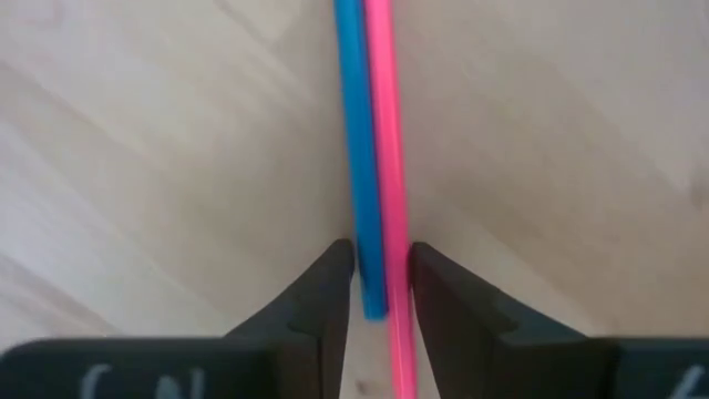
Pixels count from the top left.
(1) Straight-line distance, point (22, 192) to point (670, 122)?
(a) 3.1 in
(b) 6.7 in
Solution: (b)
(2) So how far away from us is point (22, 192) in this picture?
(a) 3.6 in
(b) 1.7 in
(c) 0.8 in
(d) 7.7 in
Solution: (a)
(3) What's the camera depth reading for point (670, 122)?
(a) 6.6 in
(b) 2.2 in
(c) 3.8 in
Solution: (c)
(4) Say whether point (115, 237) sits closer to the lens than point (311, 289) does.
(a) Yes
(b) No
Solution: (b)
